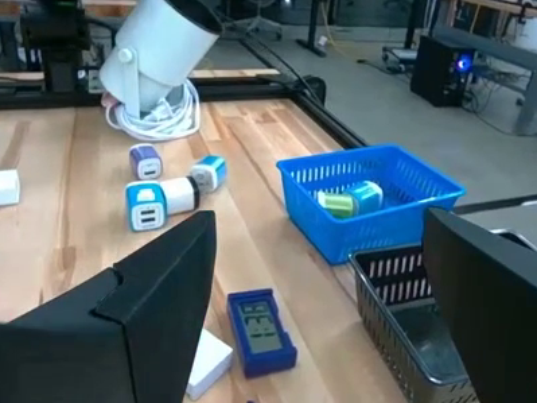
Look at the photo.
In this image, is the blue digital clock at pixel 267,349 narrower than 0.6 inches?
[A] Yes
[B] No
[B]
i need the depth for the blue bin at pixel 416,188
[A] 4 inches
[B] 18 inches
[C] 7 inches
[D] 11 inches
[B]
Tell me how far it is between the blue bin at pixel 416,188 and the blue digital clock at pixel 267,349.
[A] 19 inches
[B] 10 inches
[B]
